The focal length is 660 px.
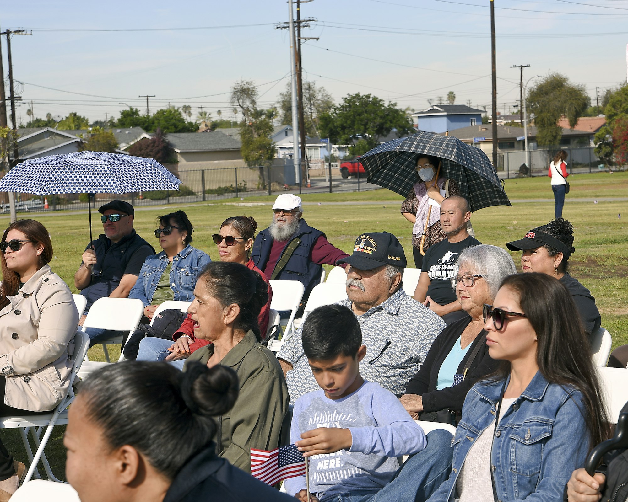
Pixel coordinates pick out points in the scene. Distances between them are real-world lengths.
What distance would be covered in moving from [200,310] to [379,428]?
1.11m

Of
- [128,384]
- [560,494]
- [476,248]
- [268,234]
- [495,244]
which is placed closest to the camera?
[128,384]

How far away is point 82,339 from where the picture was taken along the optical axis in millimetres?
4195

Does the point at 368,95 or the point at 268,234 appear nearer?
the point at 268,234

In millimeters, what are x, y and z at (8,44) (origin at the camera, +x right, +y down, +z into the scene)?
(-19616, -13296, 42188)

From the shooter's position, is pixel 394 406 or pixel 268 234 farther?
pixel 268 234

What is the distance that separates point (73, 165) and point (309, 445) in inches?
222

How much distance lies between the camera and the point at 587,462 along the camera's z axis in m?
2.03

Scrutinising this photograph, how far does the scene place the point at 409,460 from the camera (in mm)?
2600

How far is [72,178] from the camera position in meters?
6.84

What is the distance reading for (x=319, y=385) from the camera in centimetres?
294

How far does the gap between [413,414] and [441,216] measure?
2540 millimetres

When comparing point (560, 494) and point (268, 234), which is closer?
point (560, 494)

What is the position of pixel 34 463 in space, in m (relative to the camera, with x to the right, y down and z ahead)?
(-1.57, 1.20, 3.69)

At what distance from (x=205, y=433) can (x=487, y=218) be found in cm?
1993

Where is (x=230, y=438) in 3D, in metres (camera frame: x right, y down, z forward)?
(-0.35, 0.79, 2.77)

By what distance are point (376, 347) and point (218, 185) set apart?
4634cm

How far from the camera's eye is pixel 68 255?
51.1ft

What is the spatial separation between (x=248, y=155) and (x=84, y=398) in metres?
50.2

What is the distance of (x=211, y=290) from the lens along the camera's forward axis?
10.4ft

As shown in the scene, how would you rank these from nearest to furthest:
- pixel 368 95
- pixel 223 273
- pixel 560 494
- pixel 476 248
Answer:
pixel 560 494
pixel 223 273
pixel 476 248
pixel 368 95

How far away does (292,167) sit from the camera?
52.1 metres

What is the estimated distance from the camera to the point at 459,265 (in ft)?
12.8
